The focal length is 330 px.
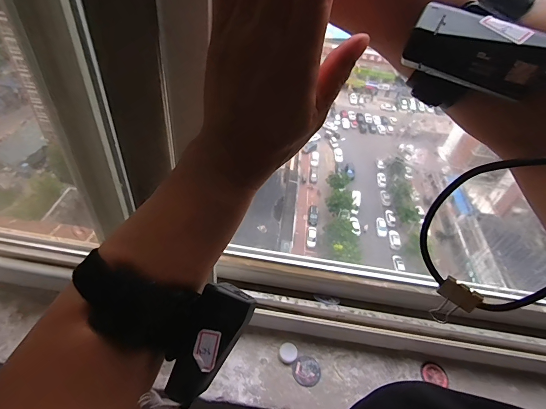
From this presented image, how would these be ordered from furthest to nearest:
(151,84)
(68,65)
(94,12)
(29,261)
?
(29,261) > (68,65) > (151,84) > (94,12)

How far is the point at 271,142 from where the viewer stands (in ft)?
0.680

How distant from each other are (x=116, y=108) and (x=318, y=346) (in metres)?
0.473

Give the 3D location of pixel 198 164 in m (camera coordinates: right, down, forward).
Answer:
(-0.048, -0.025, 0.209)

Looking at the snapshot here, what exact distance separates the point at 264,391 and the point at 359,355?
168 millimetres

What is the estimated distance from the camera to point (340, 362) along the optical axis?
54.9cm

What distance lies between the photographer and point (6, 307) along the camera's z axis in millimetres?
533

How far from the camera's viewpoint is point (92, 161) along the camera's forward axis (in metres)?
0.416

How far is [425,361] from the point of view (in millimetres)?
571

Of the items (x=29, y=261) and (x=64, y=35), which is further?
(x=29, y=261)

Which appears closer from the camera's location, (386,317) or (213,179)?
(213,179)

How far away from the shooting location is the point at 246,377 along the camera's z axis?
0.516 m

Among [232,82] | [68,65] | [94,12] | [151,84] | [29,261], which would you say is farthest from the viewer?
[29,261]

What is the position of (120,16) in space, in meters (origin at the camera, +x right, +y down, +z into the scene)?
(-0.117, -0.144, 0.249)

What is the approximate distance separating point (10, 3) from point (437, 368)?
2.413 feet

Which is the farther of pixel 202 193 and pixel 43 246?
pixel 43 246

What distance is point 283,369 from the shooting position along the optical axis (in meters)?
0.532

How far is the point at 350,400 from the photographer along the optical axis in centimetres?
51.1

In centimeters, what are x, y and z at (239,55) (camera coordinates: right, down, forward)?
(-2.0, -8.5, 18.9)

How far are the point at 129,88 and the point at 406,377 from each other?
1.893 feet

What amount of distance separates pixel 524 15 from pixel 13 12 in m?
0.397

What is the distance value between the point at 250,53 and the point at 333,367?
1.680ft

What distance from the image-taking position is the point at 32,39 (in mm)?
308
